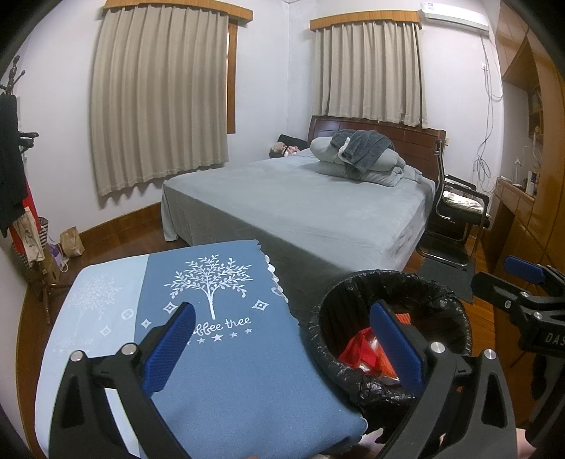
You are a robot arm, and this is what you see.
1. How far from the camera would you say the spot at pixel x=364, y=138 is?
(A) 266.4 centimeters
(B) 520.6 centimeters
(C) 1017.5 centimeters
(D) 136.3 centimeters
(D)
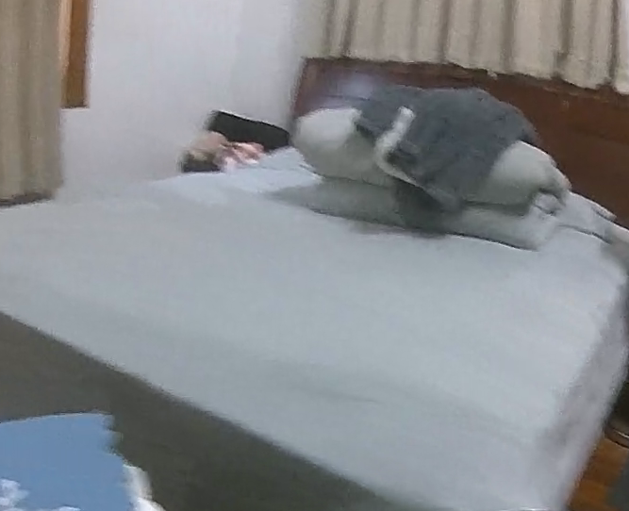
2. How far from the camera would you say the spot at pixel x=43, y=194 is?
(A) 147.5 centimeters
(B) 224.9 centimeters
(B)
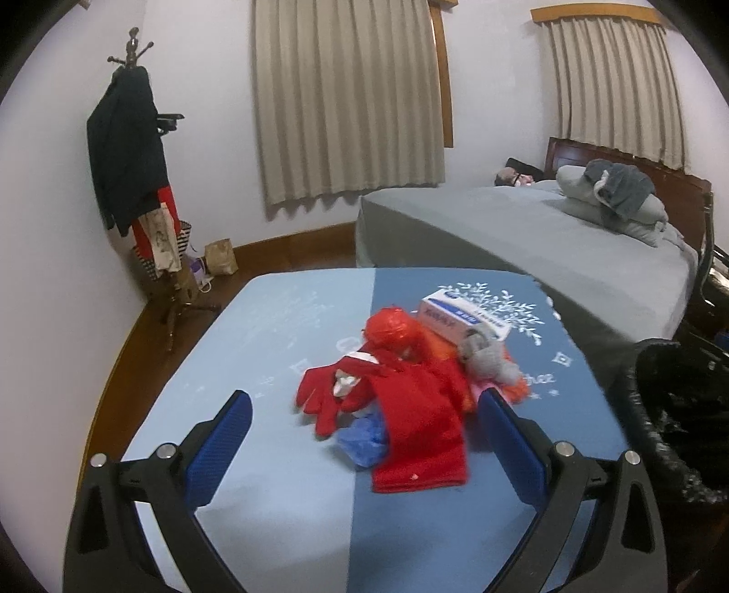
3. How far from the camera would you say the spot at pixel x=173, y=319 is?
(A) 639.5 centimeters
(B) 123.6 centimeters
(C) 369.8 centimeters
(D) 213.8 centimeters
(B)
